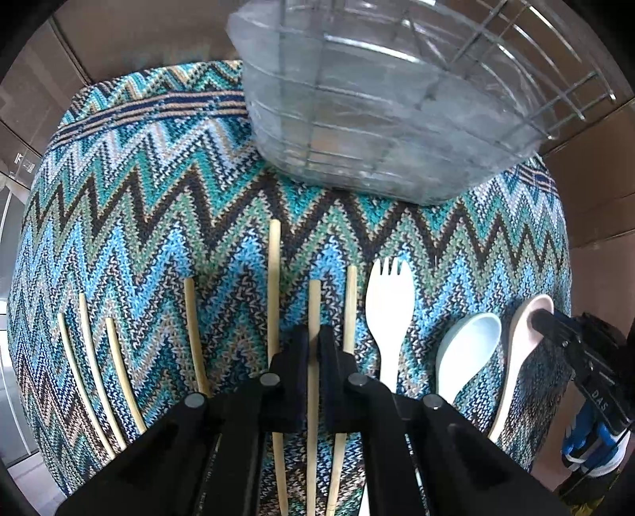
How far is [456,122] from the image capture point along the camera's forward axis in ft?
0.20

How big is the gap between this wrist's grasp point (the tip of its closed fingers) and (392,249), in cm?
6.4

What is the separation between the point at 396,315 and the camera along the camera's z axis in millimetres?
126

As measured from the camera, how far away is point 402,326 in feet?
0.41

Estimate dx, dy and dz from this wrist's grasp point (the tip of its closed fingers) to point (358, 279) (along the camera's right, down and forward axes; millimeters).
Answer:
(24, -28, -1)

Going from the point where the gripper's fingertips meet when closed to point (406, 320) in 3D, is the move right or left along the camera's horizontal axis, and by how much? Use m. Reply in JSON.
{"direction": "right", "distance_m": 0.051}

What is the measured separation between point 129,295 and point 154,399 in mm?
62

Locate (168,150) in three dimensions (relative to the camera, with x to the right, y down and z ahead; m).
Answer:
(-0.095, -0.075, 0.124)

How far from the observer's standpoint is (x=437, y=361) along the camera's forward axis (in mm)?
119

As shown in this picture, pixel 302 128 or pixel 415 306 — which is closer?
pixel 302 128

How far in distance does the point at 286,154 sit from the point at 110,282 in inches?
4.99

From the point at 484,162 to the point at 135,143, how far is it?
0.21m

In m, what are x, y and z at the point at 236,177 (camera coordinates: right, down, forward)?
(-0.045, -0.051, 0.128)

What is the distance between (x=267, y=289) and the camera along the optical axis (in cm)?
12.1

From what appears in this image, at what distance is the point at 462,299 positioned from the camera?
137 mm

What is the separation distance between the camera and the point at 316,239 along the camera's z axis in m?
0.13

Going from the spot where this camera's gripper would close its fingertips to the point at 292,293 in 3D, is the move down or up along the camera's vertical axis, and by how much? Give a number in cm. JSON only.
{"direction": "up", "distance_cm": 2.1}

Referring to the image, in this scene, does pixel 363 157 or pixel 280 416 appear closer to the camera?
pixel 280 416

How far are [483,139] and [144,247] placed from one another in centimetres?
17.3

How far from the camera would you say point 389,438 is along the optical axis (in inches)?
1.93

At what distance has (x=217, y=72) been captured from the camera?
5.50 inches

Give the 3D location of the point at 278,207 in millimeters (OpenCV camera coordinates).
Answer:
(-20, -32, 129)

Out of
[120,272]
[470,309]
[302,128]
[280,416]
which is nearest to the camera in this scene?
[280,416]

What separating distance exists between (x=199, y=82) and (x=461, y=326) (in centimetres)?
24.9

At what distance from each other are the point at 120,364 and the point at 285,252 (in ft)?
0.40

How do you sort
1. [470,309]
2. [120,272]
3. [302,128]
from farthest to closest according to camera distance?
[470,309] → [120,272] → [302,128]

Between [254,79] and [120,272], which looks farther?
[120,272]
